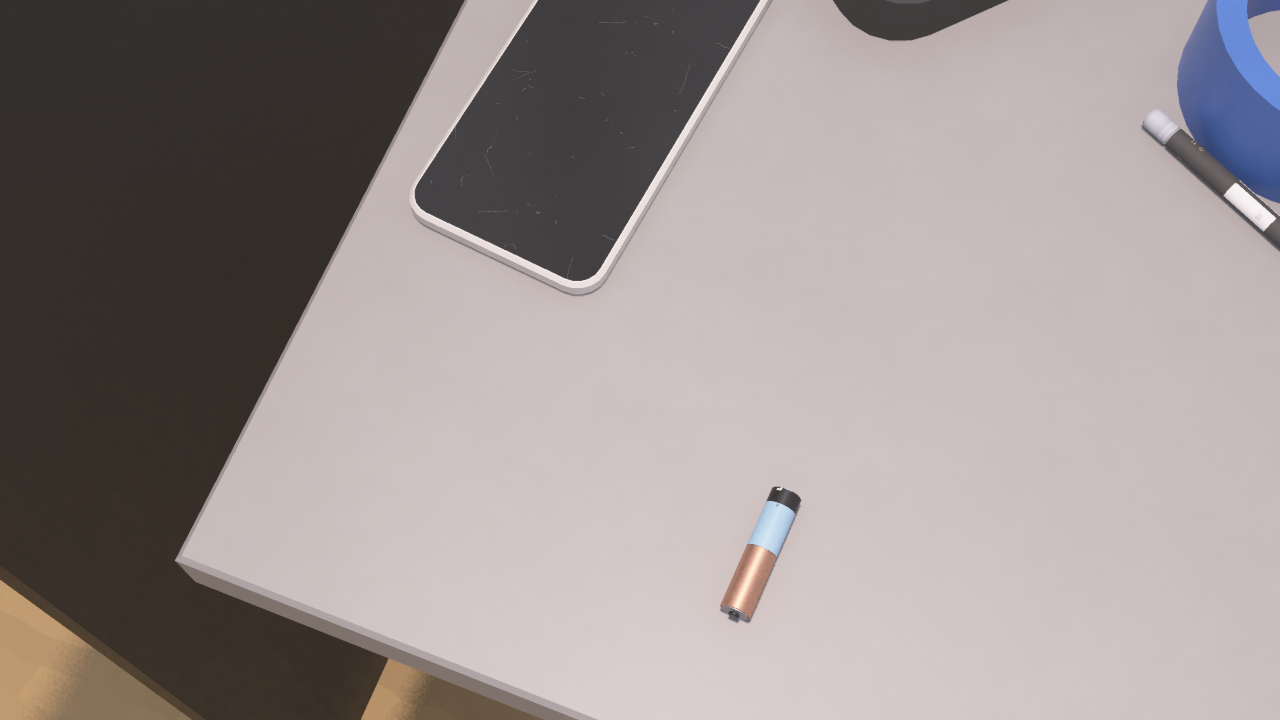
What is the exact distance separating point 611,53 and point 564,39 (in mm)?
19

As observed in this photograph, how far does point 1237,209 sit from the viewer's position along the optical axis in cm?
58.9

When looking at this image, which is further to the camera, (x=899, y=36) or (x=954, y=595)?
(x=899, y=36)

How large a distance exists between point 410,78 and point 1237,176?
47.9cm

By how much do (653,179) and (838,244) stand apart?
0.228 ft

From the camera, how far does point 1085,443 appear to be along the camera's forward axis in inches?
21.99

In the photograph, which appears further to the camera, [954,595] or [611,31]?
[611,31]

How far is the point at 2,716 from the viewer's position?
130.1 cm

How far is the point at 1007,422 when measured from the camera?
56.2 centimetres

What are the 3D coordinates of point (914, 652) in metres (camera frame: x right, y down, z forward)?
(0.088, 0.094, 0.532)

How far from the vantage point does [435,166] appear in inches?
23.42

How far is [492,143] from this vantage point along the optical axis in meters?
0.598

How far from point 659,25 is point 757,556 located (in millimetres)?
207

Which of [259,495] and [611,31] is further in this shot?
[611,31]

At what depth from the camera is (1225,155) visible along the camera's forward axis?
591mm

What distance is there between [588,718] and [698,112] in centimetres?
22.1

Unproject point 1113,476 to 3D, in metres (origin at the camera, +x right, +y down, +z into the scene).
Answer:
(0.158, 0.039, 0.554)

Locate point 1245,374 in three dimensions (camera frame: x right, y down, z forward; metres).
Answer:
(0.207, 0.005, 0.567)

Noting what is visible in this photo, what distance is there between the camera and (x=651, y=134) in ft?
1.964

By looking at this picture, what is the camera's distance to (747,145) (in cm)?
60.6

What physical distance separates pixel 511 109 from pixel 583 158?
0.034 meters
